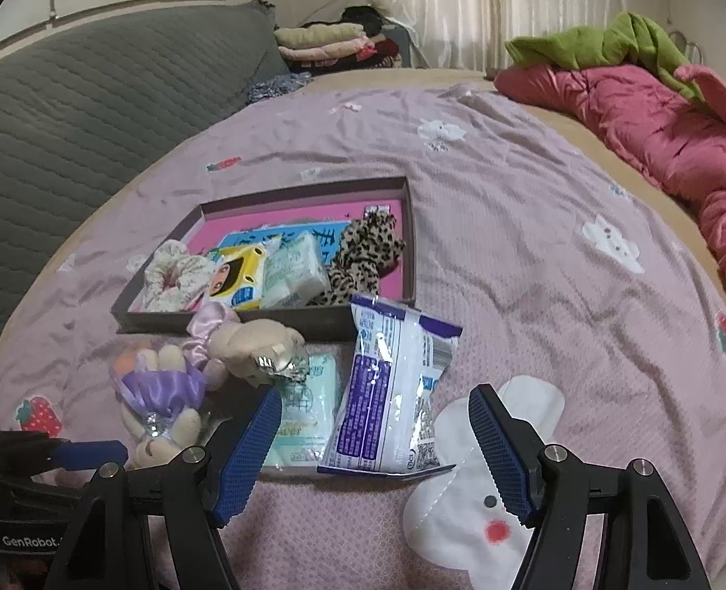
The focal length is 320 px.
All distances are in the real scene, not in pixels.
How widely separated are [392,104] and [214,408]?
76.8 centimetres

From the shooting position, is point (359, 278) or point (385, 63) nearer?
point (359, 278)

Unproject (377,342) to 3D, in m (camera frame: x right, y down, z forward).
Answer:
(0.009, 0.027, 0.185)

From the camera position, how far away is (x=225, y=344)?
0.186m

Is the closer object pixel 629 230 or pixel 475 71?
pixel 629 230

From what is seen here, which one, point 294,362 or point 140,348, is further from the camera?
point 140,348

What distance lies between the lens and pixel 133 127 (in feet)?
2.137

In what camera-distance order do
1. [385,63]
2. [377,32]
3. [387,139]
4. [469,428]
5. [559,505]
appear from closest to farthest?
[559,505], [469,428], [387,139], [385,63], [377,32]

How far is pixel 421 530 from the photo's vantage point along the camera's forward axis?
0.139 m

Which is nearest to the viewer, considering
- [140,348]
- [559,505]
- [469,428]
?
[559,505]

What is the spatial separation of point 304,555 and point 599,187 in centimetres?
55.6

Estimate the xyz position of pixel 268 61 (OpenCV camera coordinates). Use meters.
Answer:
(-0.500, -1.208, 1.293)

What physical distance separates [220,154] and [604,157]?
825 mm

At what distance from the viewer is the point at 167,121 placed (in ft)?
2.545

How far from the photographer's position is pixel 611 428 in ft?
0.511

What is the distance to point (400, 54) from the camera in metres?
1.980

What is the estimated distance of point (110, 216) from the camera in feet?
1.633

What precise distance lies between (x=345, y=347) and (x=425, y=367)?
7.0 cm

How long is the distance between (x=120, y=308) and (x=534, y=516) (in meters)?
0.369

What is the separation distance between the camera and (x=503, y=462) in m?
0.076

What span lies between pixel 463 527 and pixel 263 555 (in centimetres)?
11.6

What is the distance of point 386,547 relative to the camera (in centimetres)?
13.4

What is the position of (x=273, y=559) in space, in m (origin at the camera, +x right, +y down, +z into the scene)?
(-0.054, 0.150, 0.132)
